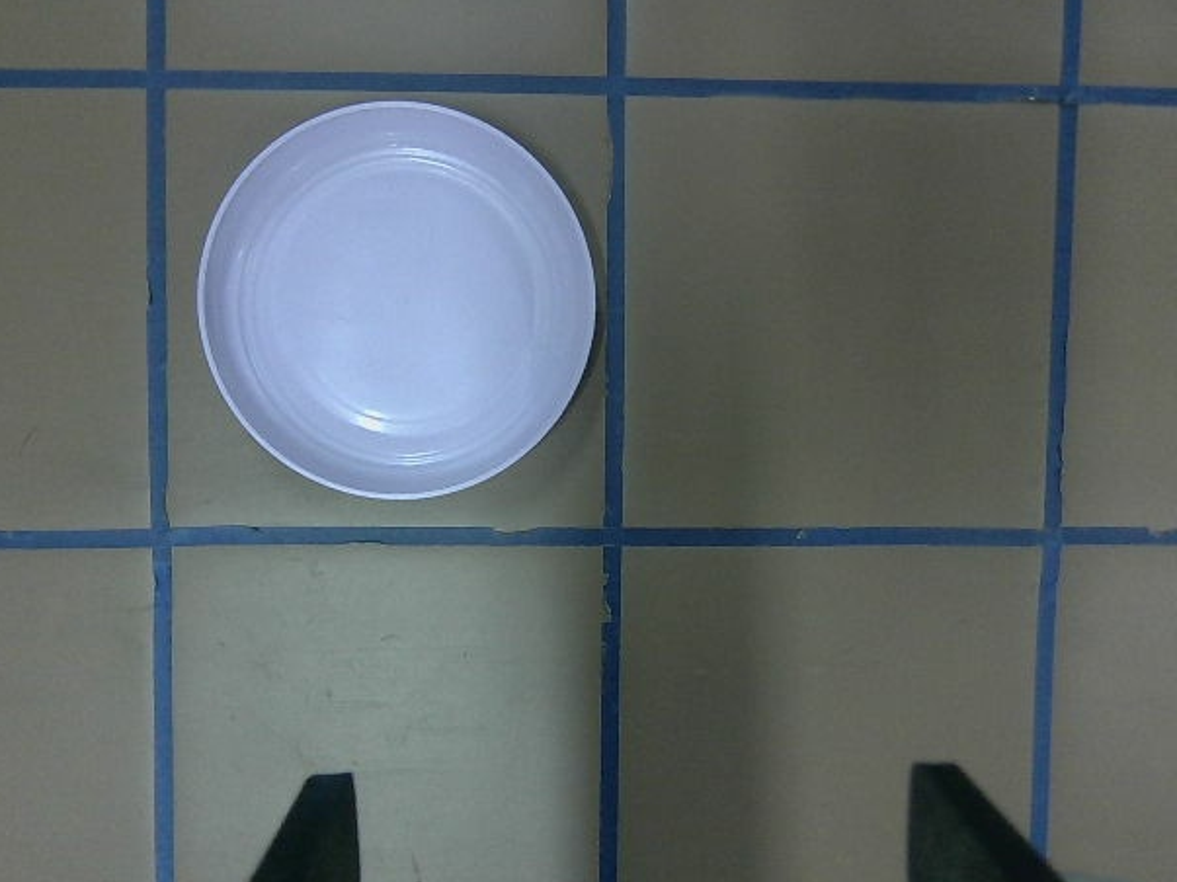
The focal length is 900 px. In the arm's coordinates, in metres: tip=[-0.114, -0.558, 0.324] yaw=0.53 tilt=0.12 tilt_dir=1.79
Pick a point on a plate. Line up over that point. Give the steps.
Plate: pixel (399, 285)
Going straight down, the gripper lands at: (564, 570)
Offset right in the image ~ -0.085 m
Offset up in the image ~ 0.154 m
Image right, in the arm's axes = (cos(yaw), sin(yaw)) = (cos(0.53), sin(0.53)) = (0.863, 0.506)
Image up, in the arm's axes = (-sin(yaw), cos(yaw)) = (-0.506, 0.863)
Move = offset right * image right + offset up * image up = -0.085 * (0.863, 0.506) + 0.154 * (-0.506, 0.863) = (-0.151, 0.090) m
Target = tip + move = (-0.114, -0.558) + (-0.151, 0.090) = (-0.265, -0.468) m
Length of the move = sqrt((-0.151)**2 + 0.090**2) = 0.176 m
Lined up already (within 0.02 m)? 0.176 >= 0.02, so no
